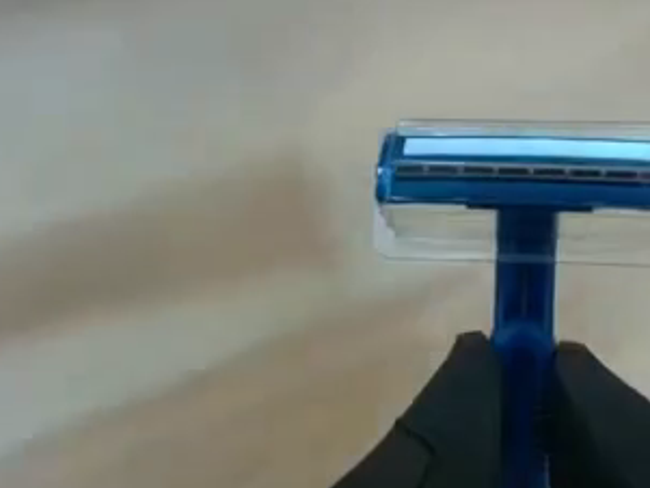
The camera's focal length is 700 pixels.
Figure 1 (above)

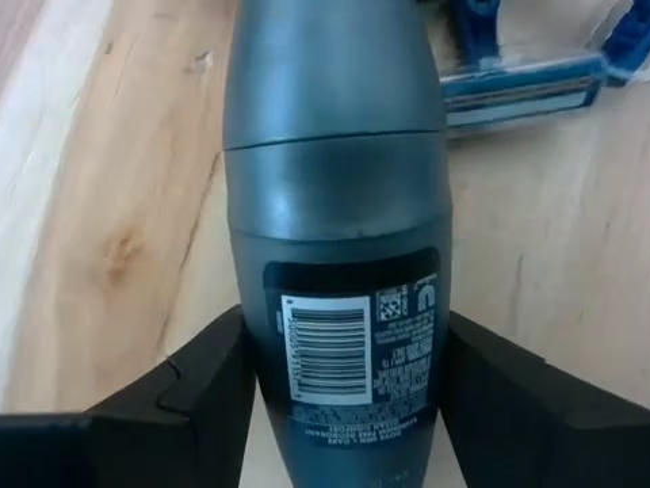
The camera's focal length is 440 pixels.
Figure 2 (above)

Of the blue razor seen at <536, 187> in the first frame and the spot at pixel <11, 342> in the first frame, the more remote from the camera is the spot at pixel <11, 342> in the first frame.
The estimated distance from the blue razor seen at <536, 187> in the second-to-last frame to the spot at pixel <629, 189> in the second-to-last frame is 1.3cm.
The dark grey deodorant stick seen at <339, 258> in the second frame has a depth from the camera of 7.1cm.
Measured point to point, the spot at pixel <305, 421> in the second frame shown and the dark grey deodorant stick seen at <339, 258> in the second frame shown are 3.3cm apart.
